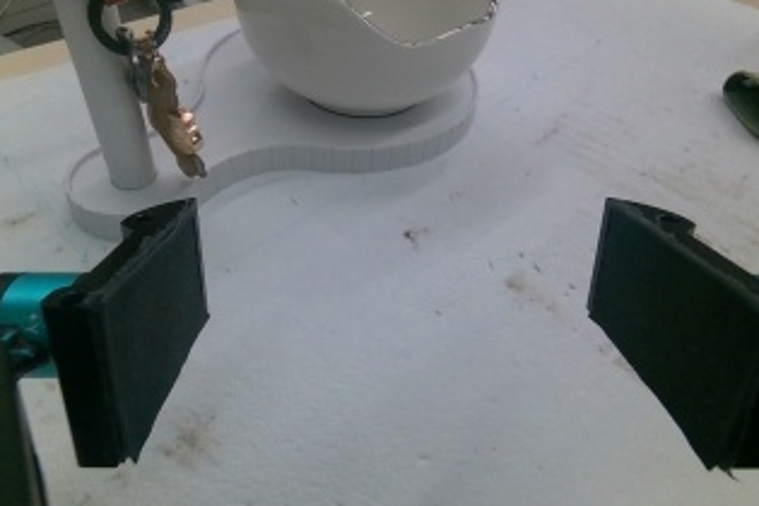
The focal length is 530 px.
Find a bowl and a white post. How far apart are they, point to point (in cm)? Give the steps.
Bowl: at (328, 30), depth ≈ 22.9 cm
White post: at (116, 114), depth ≈ 21.3 cm
Difference in the image plane ≈ 9.5 cm
Depth difference = 22.9 − 21.3 = 1.6 cm
Straight-line distance = √(difference in the image plane² + depth difference²) = √(9.5² + 1.6²) = 9.6 cm
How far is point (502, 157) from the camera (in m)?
0.294
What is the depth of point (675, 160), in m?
0.305
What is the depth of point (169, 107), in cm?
20.9
